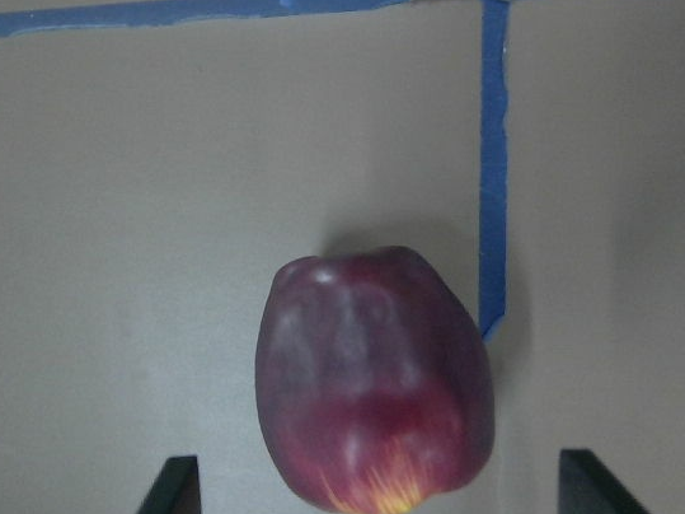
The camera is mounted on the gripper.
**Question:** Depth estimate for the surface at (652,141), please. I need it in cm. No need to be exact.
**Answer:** I'd estimate 21 centimeters.

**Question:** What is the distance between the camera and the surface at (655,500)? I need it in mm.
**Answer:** That's 226 millimeters.

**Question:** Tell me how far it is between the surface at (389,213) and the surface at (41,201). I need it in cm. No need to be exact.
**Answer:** Best guess: 15 centimeters.

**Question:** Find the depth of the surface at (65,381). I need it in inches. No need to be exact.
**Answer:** 10 inches or so.

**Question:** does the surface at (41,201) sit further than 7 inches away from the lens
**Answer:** yep

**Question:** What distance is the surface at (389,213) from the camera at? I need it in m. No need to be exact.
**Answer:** Maybe 0.23 meters.

